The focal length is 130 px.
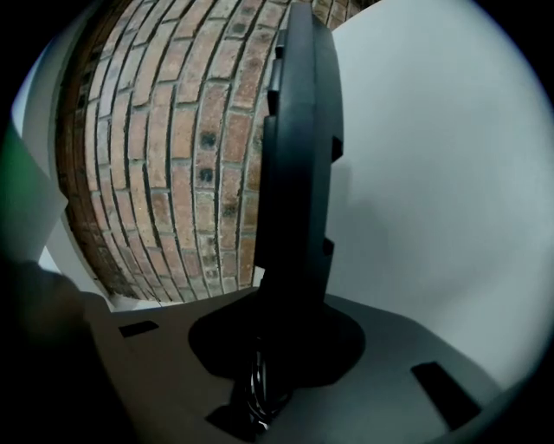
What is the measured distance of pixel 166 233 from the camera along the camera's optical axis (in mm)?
352

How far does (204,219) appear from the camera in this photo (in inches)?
14.65

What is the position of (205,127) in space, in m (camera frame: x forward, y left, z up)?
(0.259, 0.177, 0.235)

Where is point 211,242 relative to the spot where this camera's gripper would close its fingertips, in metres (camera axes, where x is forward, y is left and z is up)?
(0.308, 0.216, -0.011)

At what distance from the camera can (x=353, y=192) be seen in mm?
134

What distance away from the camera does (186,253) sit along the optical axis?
1.331 feet

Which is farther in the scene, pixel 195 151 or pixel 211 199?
pixel 211 199

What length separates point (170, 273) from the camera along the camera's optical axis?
1.391 feet

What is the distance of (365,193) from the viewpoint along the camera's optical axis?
12.4 cm

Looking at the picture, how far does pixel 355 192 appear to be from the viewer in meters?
0.132

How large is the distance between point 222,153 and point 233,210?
164mm

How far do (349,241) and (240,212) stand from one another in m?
0.325

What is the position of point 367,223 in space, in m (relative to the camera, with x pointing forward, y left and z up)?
(0.127, -0.095, 0.000)

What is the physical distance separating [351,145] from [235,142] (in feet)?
0.933

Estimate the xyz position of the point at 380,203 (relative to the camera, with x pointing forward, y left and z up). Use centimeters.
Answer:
(11.3, -10.2, 2.0)

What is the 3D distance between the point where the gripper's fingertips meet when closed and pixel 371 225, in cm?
11.8

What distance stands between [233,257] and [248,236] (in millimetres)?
105

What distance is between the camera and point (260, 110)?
0.907 feet

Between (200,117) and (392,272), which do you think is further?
(200,117)

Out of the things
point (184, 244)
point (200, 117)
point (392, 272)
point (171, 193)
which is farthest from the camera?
point (184, 244)

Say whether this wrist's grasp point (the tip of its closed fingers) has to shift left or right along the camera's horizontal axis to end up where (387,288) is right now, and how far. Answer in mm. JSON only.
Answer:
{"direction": "right", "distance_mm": 124}

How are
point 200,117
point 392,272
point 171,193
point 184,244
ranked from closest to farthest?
1. point 392,272
2. point 200,117
3. point 171,193
4. point 184,244

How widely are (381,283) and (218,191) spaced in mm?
393

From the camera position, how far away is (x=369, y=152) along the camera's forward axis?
0.111m

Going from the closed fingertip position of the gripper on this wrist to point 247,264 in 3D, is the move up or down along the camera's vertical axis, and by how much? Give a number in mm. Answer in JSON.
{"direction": "down", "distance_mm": 109}

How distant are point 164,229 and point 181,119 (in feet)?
1.047

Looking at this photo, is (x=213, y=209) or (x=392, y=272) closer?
(x=392, y=272)
